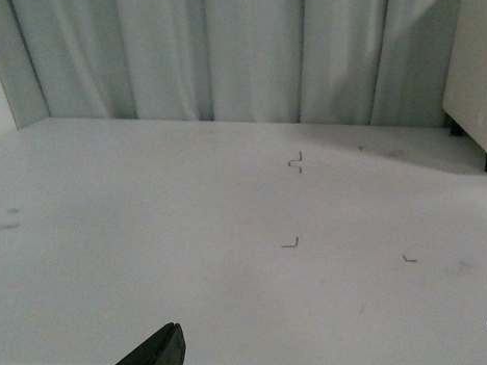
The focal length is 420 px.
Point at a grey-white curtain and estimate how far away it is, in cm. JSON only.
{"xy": [234, 46], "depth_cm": 60.2}
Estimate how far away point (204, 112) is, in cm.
66.3
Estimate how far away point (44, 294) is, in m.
0.312
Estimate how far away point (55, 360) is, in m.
0.258
